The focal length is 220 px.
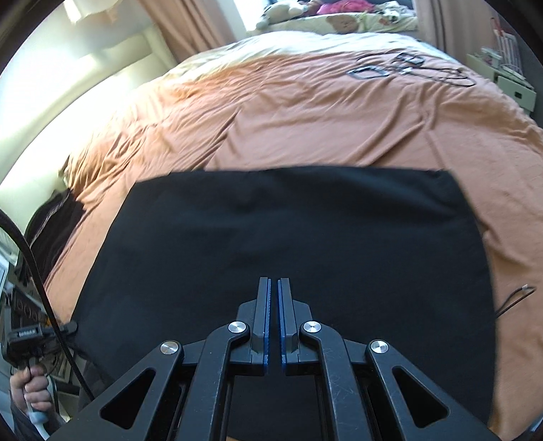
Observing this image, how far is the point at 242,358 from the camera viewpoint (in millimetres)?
63

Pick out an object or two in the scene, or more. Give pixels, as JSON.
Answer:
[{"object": "pale yellowish sheet", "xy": [311, 41]}, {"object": "small pale cabinet", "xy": [507, 81]}]

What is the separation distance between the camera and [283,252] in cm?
22.7

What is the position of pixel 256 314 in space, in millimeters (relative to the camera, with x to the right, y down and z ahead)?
(-6, 36, 83)

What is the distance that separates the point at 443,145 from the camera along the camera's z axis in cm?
25.0

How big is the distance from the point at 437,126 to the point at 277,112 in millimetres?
297

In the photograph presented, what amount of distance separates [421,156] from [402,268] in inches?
6.90

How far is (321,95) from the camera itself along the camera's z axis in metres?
0.400

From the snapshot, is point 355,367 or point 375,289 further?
point 375,289

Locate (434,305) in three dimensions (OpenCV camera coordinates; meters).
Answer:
(0.139, 0.072, 0.147)

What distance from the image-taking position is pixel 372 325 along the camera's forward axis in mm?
160

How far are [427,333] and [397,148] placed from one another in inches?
9.68

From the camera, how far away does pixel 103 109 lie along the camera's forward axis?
2.759 ft

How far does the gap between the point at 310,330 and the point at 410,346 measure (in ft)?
0.435

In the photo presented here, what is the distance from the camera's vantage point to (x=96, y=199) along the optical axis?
53.7cm

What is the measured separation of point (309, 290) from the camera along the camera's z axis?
0.197 meters

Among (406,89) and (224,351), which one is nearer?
(224,351)

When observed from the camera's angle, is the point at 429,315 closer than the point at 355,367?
No
